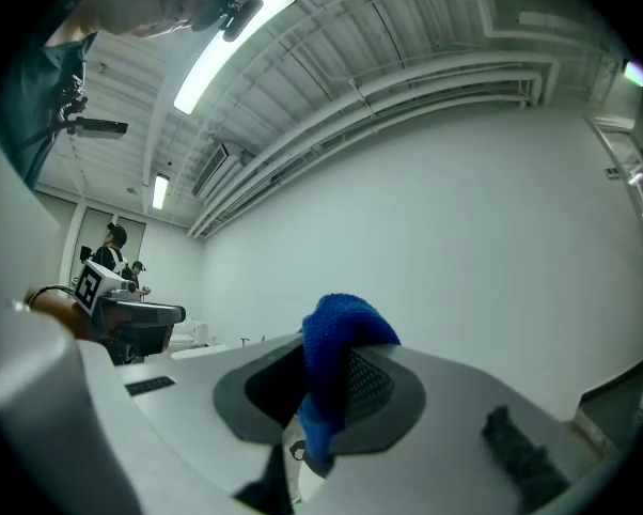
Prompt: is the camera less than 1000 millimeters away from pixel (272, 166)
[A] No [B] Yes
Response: A

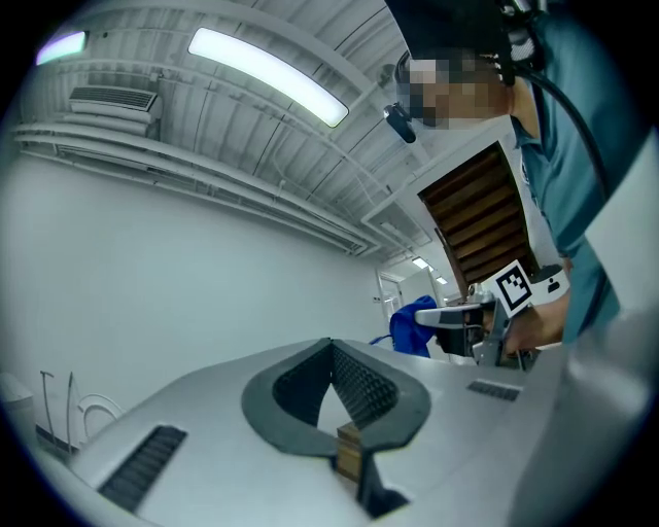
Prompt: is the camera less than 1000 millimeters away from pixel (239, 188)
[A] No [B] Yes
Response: A

